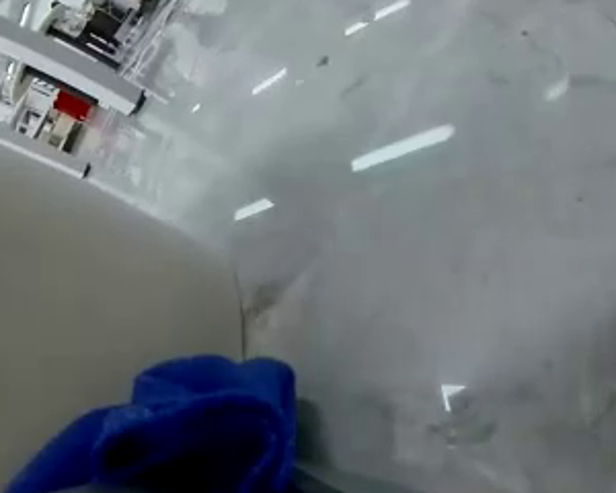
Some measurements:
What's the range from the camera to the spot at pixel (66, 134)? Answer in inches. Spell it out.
one hundred forty-four inches
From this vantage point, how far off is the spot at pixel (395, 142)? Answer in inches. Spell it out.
six inches
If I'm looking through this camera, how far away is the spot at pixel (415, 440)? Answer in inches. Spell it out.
four inches
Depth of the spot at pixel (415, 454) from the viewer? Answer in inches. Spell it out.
four inches
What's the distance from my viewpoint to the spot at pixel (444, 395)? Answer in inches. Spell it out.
four inches
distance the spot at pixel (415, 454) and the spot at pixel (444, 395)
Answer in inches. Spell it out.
one inch
